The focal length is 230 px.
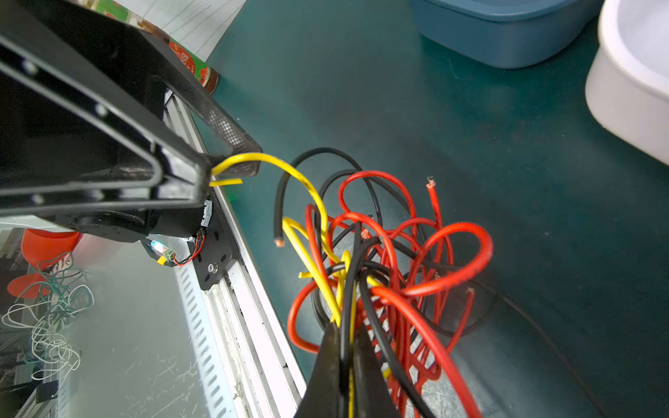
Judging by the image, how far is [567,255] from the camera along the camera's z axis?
15.3 centimetres

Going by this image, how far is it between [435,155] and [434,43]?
11.4 cm

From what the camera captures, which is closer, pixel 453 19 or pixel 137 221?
pixel 453 19

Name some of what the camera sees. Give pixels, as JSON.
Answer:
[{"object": "yellow cable", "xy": [289, 168]}]

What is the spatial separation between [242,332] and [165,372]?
0.147m

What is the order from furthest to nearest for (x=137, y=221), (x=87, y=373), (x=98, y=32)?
1. (x=87, y=373)
2. (x=137, y=221)
3. (x=98, y=32)

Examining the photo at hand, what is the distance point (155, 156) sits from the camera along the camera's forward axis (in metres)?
0.073

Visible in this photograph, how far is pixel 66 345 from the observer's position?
0.462m

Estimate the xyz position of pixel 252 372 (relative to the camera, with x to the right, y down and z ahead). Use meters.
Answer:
(-0.099, 0.169, 0.248)

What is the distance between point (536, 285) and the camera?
0.516ft

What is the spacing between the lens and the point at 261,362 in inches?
9.68

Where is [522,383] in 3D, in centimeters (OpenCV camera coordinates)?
(11.2, 10.9, 14.9)

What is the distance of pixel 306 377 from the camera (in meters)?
0.219

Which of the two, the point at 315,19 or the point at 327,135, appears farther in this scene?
the point at 315,19

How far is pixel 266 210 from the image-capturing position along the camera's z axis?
0.295 meters

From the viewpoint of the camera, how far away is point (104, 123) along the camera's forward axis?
2.72 inches

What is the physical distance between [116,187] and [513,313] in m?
0.219

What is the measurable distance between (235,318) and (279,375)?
3.29 inches
